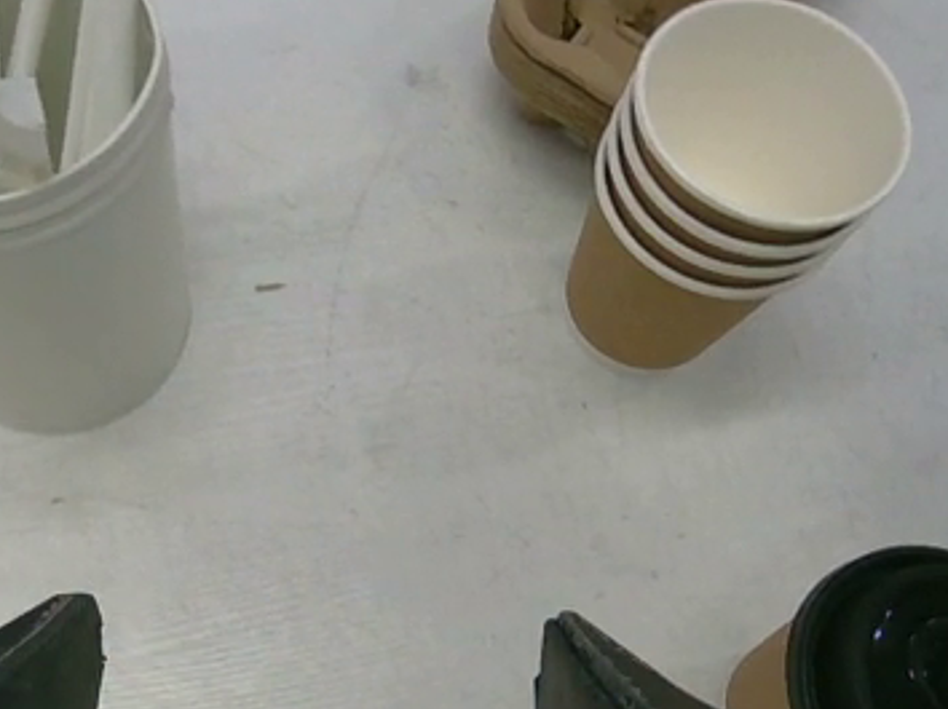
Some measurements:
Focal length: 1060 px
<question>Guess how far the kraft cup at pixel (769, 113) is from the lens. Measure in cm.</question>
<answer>34.5</answer>
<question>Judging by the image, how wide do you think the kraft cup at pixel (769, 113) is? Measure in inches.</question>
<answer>3.5</answer>
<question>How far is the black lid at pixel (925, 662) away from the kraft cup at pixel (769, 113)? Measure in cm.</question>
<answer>18.2</answer>
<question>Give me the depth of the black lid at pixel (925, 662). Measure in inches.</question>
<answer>11.8</answer>
